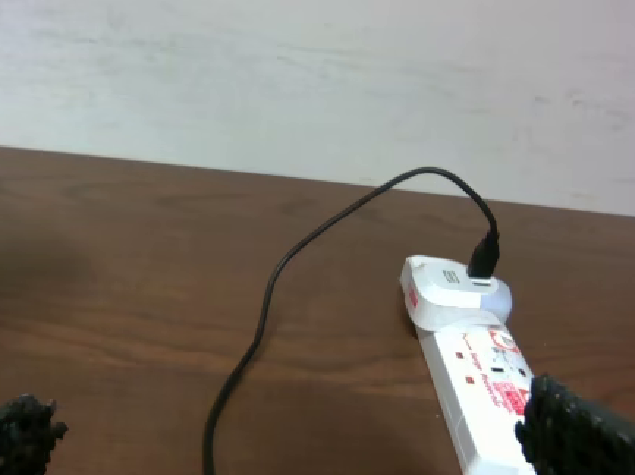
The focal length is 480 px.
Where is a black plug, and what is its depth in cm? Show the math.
Position in the image: (484, 258)
Opposite edges: (477, 278), (495, 232)
Size in the image = √((495 − 477)² + (278 − 232)²) = 49 px
Physical size ≈ 3.9 cm
Distance = focal length × physical size / size in the image = 480 × 3.9 / 49 = 38.2 cm
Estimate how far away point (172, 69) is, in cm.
53.3
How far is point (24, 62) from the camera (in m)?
0.538
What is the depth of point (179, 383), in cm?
30.7
